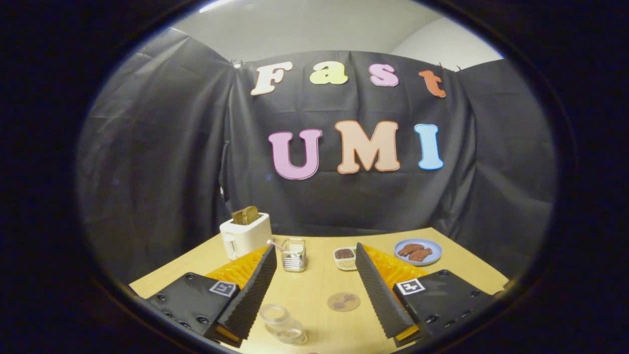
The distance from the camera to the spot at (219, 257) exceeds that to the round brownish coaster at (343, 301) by 18.1 cm.
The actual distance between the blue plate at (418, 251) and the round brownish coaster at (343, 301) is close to 35.2 cm.
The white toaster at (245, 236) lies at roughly 43.1 cm from the camera.
